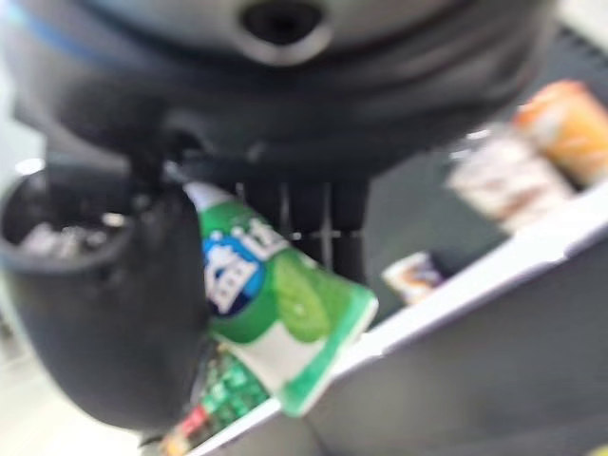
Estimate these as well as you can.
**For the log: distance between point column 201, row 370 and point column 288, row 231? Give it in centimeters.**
Point column 288, row 231 lies at a distance from point column 201, row 370 of about 6.8 centimeters.

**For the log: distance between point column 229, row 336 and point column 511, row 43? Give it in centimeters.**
Point column 511, row 43 lies at a distance from point column 229, row 336 of about 9.9 centimeters.

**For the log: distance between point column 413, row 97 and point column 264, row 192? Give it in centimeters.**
Point column 264, row 192 lies at a distance from point column 413, row 97 of about 7.8 centimeters.

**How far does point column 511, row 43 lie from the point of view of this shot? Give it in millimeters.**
The camera is separated from point column 511, row 43 by 52 millimeters.

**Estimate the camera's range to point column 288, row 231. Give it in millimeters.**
In camera coordinates, point column 288, row 231 has a depth of 132 millimeters.

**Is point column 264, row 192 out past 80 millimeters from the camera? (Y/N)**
Y

